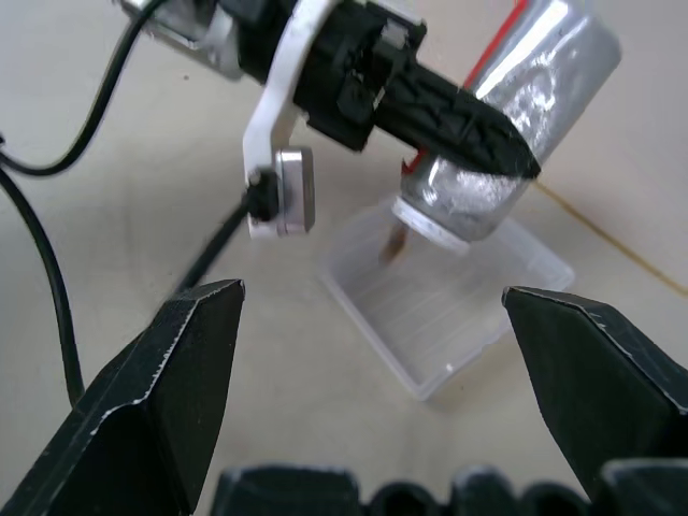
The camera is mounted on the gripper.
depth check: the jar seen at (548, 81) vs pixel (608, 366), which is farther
The jar seen at (548, 81) is further away.
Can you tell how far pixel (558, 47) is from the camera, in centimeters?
17.4 cm from the camera.
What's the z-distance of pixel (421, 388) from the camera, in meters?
It's about 0.228 m away.
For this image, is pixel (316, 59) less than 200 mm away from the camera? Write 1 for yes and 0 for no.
1
